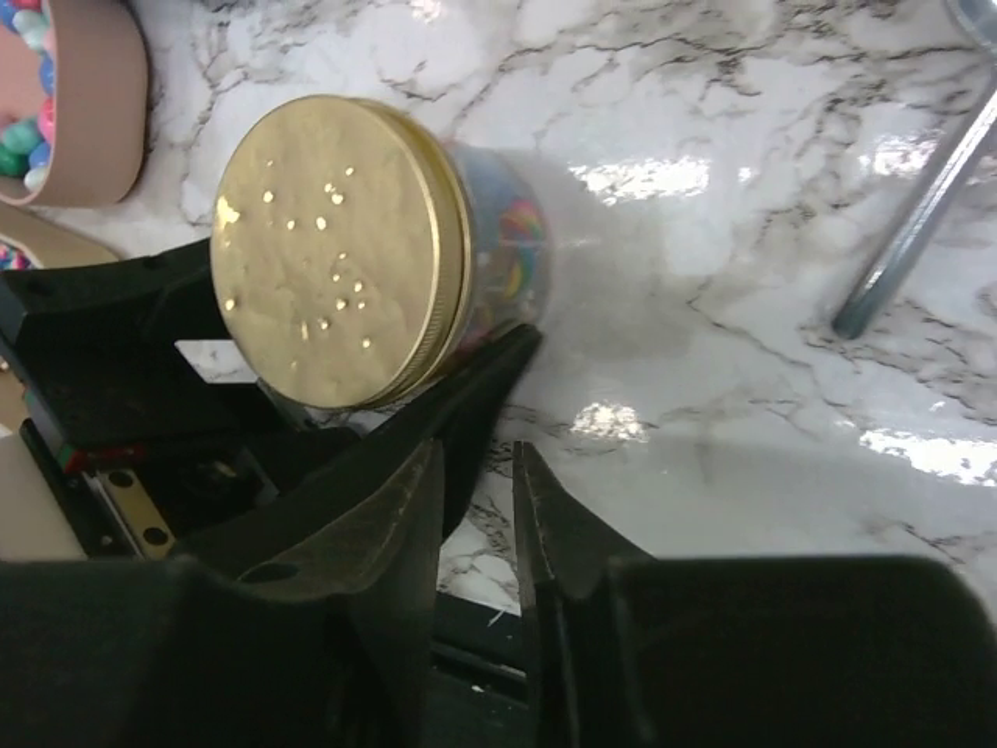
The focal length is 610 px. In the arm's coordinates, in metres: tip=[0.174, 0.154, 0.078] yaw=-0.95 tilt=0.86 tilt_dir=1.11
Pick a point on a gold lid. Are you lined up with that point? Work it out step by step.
Gold lid: at (340, 232)
Spot straight below the gripper: (578, 410)
Gap right in the image ≈ -0.039 m
Gap up in the image ≈ 0.055 m
Image right, in the arm's axes = (cos(yaw), sin(yaw)) = (cos(-0.95), sin(-0.95)) = (0.582, -0.813)
Image up, in the arm's axes = (-sin(yaw), cos(yaw)) = (0.813, 0.582)
Move = gap right * image right + gap up * image up = -0.039 * (0.582, -0.813) + 0.055 * (0.813, 0.582) = (0.022, 0.064) m
New position = tip + move = (0.174, 0.154) + (0.022, 0.064) = (0.196, 0.218) m
Distance to move = sqrt(0.022^2 + 0.064^2) = 0.068 m
Lined up (within 0.02 m)? 0.068 >= 0.02, so no
